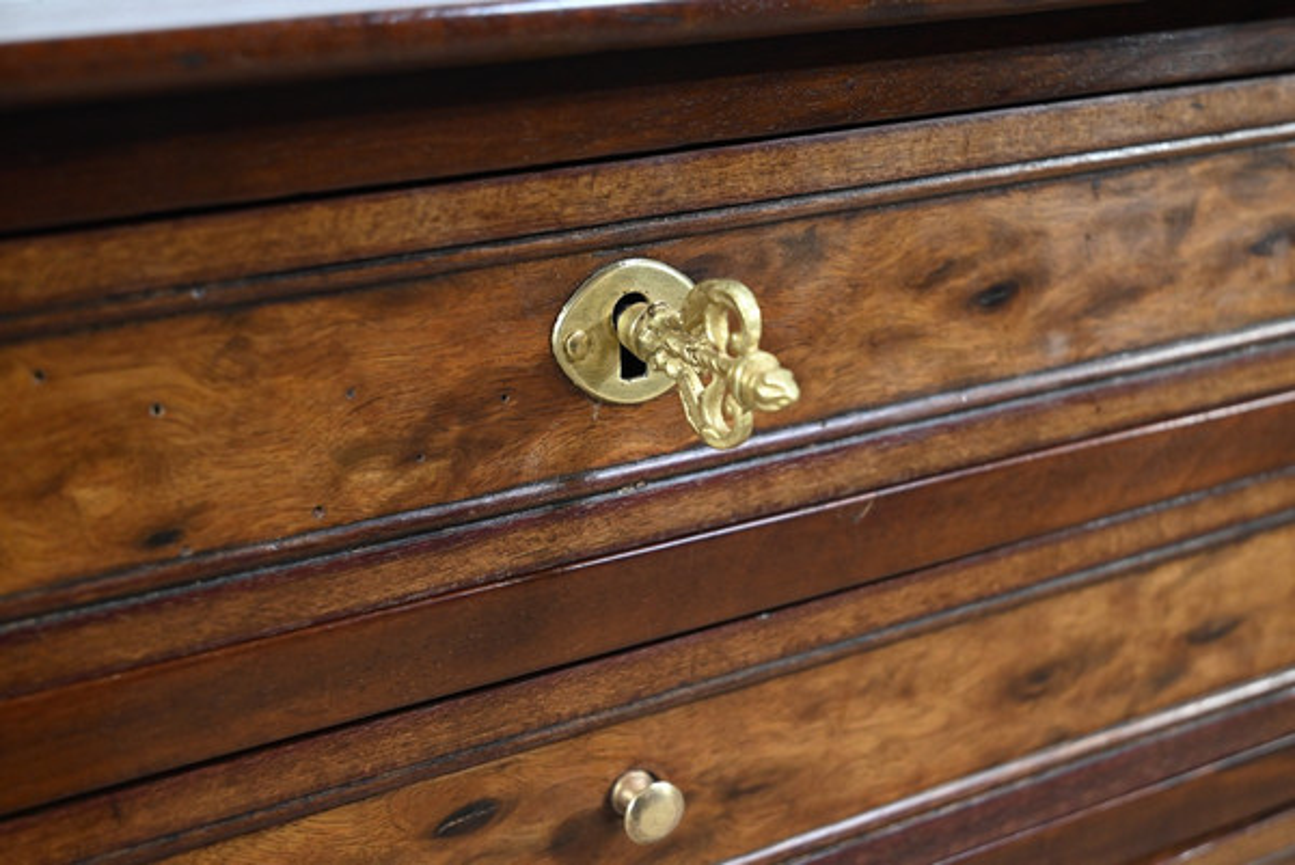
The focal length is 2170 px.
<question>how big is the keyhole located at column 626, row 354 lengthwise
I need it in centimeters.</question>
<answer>1.9 centimeters.</answer>
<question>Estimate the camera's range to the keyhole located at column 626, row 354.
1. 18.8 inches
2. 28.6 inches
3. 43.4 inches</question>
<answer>1</answer>
